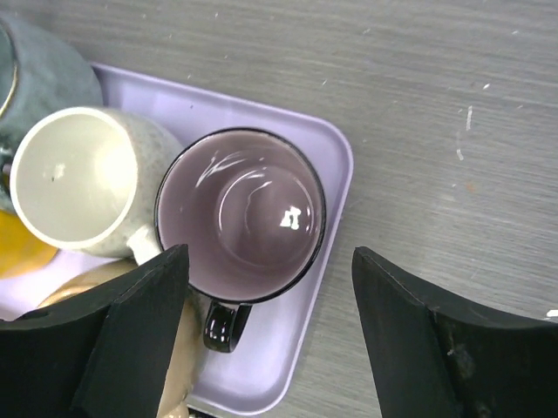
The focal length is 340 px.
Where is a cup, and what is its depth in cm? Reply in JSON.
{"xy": [90, 165], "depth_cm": 23.0}
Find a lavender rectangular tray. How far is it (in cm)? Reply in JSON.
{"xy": [245, 382], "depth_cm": 25.6}
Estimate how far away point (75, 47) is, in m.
0.285
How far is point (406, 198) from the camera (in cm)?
24.4
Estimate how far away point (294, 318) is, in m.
0.251
